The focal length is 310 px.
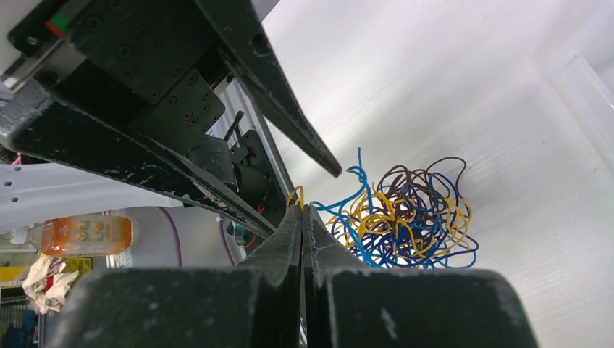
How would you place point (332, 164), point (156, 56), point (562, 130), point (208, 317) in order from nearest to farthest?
point (208, 317), point (156, 56), point (332, 164), point (562, 130)

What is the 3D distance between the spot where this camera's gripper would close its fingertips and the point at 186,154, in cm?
8.0

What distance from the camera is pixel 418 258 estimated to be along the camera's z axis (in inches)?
12.11

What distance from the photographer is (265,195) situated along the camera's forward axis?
464 millimetres

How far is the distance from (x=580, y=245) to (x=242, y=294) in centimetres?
33.1

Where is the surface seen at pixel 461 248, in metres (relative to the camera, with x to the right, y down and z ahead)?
(0.157, 0.073, 0.313)

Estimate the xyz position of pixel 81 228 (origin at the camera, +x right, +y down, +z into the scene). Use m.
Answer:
(-0.446, 0.105, 0.618)

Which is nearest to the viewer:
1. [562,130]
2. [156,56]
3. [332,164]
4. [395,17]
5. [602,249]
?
[156,56]

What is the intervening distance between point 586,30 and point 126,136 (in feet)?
1.24

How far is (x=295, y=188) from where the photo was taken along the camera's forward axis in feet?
1.49

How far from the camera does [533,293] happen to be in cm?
27.3

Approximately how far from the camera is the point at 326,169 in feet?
0.55

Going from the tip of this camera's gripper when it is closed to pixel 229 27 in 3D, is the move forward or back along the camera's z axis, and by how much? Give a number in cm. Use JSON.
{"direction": "back", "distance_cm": 3.1}

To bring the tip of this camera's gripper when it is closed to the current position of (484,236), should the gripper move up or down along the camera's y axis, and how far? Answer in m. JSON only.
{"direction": "down", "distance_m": 0.043}

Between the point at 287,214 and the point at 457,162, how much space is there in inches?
10.34

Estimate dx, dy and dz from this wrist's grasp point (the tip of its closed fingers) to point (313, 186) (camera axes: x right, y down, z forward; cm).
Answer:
(1.3, -0.1, 28.8)

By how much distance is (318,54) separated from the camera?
1.542 ft

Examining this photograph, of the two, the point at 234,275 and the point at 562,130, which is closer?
the point at 234,275

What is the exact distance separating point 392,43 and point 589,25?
0.620ft

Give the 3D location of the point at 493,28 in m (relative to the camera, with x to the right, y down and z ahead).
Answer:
(0.198, -0.154, 0.326)

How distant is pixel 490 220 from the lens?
11.87 inches

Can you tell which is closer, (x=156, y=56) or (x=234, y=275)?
(x=234, y=275)

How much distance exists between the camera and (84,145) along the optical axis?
0.358ft

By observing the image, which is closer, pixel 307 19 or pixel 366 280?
pixel 366 280

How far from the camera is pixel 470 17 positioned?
0.34 m

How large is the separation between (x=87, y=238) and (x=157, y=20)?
2.184 feet

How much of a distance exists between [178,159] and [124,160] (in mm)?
25
